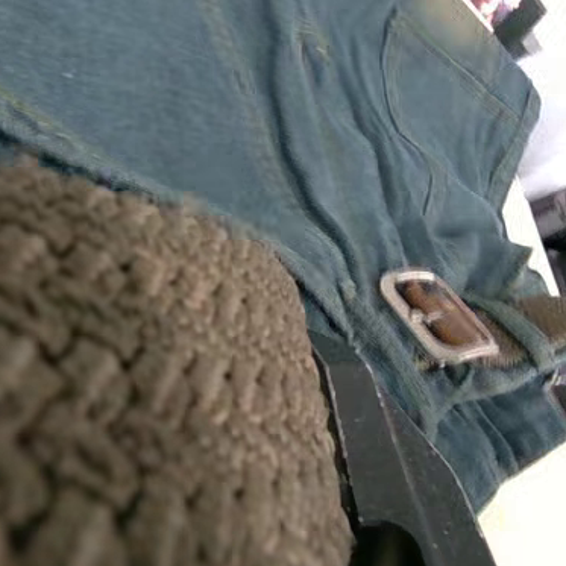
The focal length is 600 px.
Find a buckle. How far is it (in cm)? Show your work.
Location: (446, 327)
Edges: (400, 270), (472, 360)
Size in pixels = sqrt((472 - 400)**2 + (360 - 270)**2) = 115 px
Real size ~ 4.2 cm
Depth = focal length * real size / size in pixels = 600 * 4.2 / 115 = 21.9 cm
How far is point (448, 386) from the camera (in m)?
0.221
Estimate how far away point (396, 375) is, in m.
0.198
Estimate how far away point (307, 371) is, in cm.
6.8
